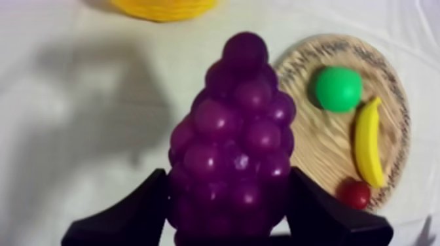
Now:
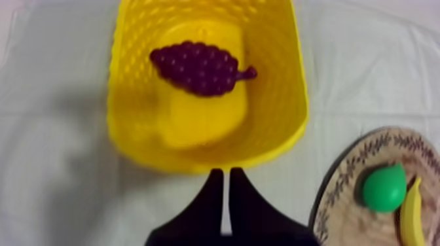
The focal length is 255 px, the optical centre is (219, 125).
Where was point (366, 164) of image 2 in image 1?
[322, 62]
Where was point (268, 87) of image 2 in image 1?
out of view
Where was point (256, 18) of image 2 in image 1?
out of view
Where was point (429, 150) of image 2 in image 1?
[392, 76]
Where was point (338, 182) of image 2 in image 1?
[288, 68]
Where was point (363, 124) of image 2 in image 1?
[321, 26]
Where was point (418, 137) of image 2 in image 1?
[380, 56]
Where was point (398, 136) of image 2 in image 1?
[358, 47]
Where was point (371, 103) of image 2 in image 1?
[332, 10]
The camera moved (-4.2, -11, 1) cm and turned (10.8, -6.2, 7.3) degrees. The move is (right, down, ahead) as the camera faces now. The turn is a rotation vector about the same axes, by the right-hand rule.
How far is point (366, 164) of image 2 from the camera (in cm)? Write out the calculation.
Same point in image 1: (322, 62)
Lens distortion: too large to triangulate
Estimated depth ~ 33.6 cm
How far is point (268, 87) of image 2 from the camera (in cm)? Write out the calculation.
Same point in image 1: out of view, so can't triangulate
Estimated depth ~ 29.8 cm
